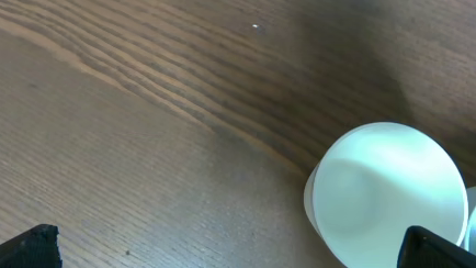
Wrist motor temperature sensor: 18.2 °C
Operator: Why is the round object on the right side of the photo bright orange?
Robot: It isn't orange; the round object is a pale, whitish mint colour.
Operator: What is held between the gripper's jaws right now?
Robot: Nothing.
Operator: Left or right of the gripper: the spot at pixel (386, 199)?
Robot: right
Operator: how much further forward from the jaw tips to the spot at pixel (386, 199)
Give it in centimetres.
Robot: 13.0
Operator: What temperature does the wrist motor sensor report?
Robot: 18.2 °C
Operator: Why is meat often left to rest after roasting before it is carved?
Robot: Resting helps the meat keep more of its juices when it is cut.
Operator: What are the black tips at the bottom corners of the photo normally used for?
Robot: Gripping and picking up objects.
